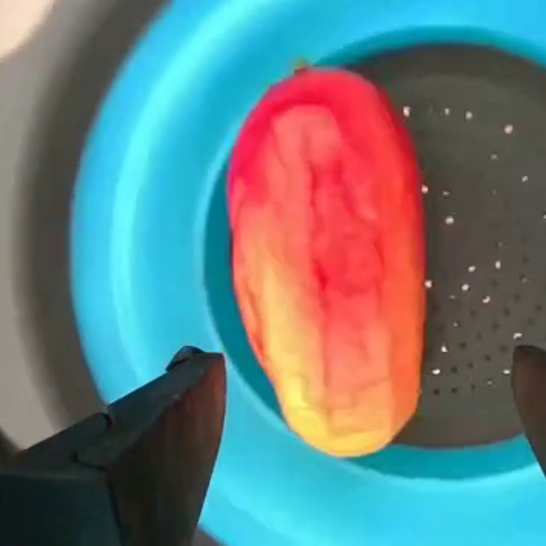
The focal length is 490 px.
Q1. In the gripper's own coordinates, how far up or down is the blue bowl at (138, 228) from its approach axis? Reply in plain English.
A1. In gripper coordinates, the vertical correction needed to align with the blue bowl at (138, 228) is 2.1cm up.

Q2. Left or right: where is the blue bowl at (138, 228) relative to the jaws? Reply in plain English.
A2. For alignment with the blue bowl at (138, 228), the direction of travel is left.

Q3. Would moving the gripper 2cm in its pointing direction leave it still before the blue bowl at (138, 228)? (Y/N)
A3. Y

